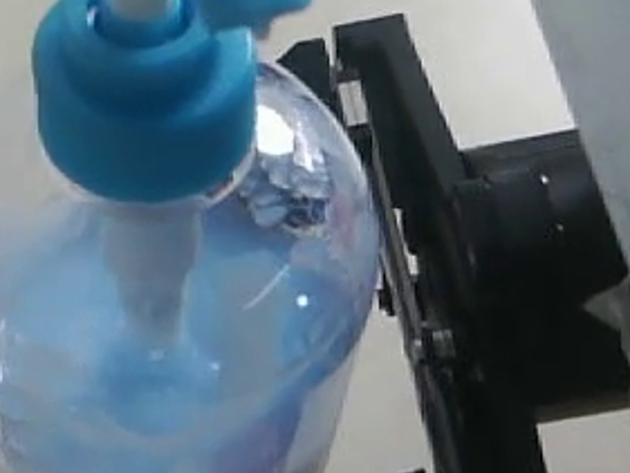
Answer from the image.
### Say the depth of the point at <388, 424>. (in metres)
Approximately 0.368 metres.

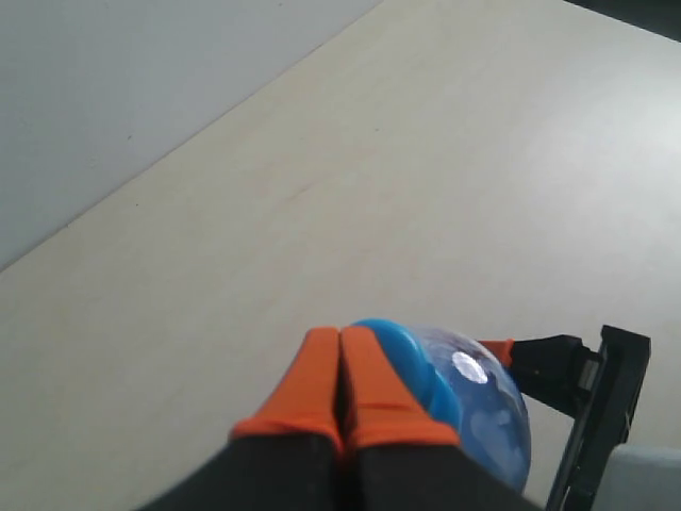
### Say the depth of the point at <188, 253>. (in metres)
Approximately 0.443 metres.

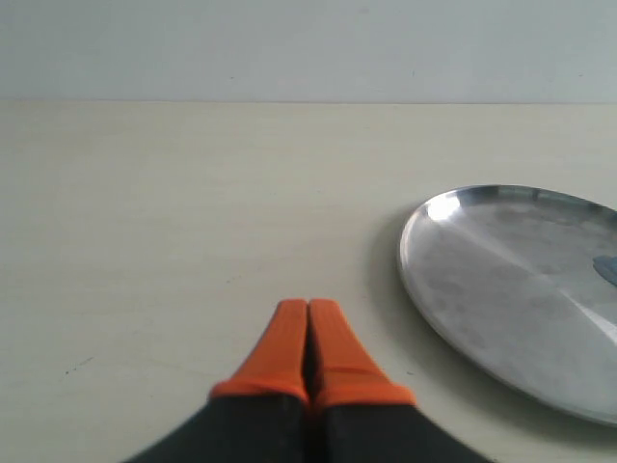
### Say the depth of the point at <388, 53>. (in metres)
Approximately 0.643 metres.

